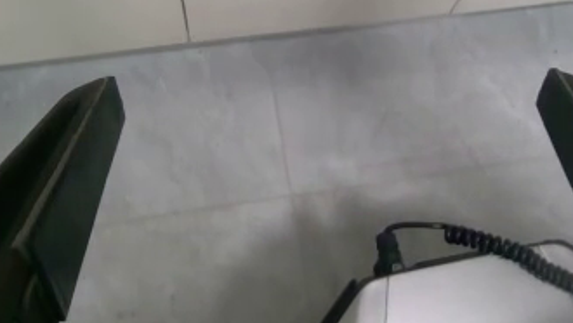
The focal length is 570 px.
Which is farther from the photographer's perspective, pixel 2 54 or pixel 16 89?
pixel 16 89

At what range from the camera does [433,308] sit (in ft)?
2.019

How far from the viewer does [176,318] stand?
802 mm

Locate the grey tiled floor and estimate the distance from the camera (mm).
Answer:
(257, 146), 899 mm

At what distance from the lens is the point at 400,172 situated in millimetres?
902

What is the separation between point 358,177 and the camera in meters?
0.895

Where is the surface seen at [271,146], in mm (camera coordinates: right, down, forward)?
(-24, -24, 901)

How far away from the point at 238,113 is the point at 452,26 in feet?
1.360

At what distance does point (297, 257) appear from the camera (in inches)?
33.27

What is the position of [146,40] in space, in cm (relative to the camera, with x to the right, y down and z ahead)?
(-19.6, -16.9, 78.2)

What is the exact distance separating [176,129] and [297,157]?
0.648 ft

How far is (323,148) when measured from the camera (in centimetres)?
90.7

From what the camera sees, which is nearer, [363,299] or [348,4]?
[363,299]

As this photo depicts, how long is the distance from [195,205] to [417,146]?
1.202ft

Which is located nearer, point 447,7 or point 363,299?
point 363,299

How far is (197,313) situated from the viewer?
2.648 feet

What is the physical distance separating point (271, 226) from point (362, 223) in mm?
138

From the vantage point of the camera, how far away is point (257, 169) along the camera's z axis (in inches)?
34.90
